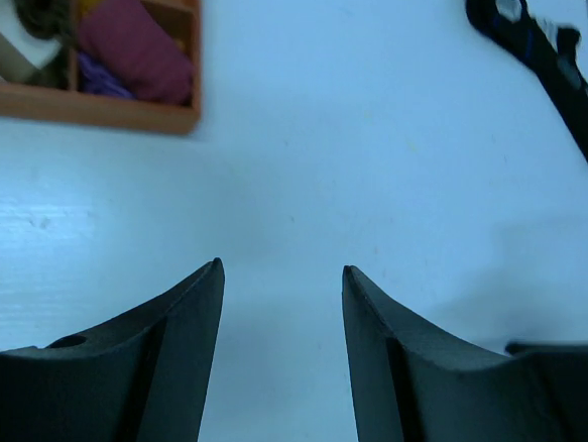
Compare the depth of the orange tray at 89,113 and pixel 371,410; which is closer to the camera?
Should be pixel 371,410.
Pixel 42,376: less than 0.022m from camera?
No.
How far off is pixel 372,10 from whoever took this picture in metres?
Close to 0.46m.
The orange tray at 89,113 from pixel 253,359, distance in metres?
About 0.24m, straight-line.
